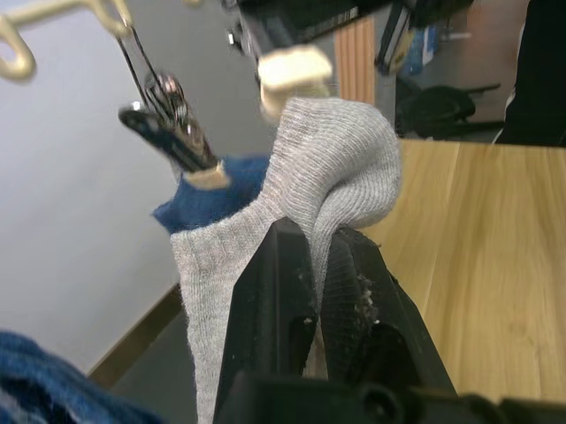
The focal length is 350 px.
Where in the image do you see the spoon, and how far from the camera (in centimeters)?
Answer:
This photo doesn't show any spoon.
Find the depth of the light grey sock near <327, 169>.
Answer:
9.5 centimetres
Straight-line distance, the point at <505, 252> to the point at <351, 178>?
Answer:
30.5 centimetres
